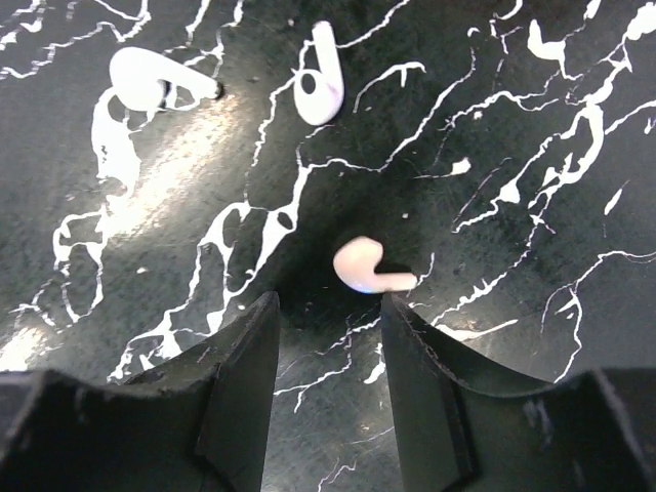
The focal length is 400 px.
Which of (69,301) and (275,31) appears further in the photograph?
(69,301)

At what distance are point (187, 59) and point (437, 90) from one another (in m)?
0.09

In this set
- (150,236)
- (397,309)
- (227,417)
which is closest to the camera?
(227,417)

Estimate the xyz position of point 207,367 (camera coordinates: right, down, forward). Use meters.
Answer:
(-0.025, 0.024, 0.082)

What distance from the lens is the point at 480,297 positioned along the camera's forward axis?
0.15 meters

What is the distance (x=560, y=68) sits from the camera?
0.448ft

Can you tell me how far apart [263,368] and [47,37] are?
12.9 cm

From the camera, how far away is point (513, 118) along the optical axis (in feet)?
0.46

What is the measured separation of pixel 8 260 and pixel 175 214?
0.07m

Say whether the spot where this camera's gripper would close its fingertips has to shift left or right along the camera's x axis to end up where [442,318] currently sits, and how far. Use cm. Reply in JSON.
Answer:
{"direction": "right", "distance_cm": 4.5}

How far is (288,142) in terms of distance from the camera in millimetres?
140

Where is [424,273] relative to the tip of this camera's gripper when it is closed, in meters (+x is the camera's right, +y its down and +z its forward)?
(0.037, -0.011, 0.003)

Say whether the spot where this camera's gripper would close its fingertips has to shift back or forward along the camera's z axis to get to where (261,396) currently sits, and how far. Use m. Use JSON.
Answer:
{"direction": "back", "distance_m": 0.033}

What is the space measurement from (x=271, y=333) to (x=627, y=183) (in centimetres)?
14.0

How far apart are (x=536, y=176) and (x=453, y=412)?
0.371ft

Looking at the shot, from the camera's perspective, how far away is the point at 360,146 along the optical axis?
0.14 m

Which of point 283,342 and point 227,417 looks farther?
point 283,342

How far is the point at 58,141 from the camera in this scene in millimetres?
138

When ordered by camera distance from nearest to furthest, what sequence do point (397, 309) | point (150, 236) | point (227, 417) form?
point (227, 417) < point (397, 309) < point (150, 236)

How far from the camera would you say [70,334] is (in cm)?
15.5

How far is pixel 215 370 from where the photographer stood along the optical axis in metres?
0.08

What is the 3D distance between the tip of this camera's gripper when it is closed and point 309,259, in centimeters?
1.7

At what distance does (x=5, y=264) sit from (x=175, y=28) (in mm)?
107

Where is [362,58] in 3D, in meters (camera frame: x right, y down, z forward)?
(0.010, -0.064, 0.134)

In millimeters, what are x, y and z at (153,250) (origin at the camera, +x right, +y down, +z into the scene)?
(-66, 0, 148)

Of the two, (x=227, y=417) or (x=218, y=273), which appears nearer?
(x=227, y=417)

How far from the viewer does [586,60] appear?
136mm
